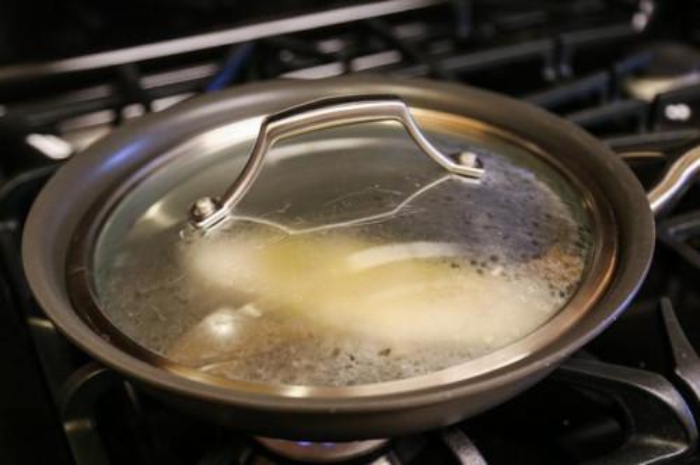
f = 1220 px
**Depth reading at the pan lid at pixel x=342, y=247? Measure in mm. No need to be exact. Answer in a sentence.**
From the lens, the pan lid at pixel x=342, y=247 is about 576 millimeters away.

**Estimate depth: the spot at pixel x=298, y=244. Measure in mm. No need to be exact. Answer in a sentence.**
The image puts the spot at pixel x=298, y=244 at a depth of 578 millimeters.

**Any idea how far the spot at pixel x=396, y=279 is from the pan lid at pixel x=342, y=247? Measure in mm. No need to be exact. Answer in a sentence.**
The estimated distance from the pan lid at pixel x=342, y=247 to the spot at pixel x=396, y=279 is 33 millimeters.

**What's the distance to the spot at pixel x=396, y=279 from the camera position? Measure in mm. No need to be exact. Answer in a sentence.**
The spot at pixel x=396, y=279 has a depth from the camera of 561 millimeters.

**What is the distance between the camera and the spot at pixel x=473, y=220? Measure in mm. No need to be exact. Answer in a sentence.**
Along the camera's viewing axis, the spot at pixel x=473, y=220 is 593 millimeters out.

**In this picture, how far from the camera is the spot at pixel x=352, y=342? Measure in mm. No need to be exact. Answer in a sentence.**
The estimated depth of the spot at pixel x=352, y=342 from the camera is 534 millimeters.

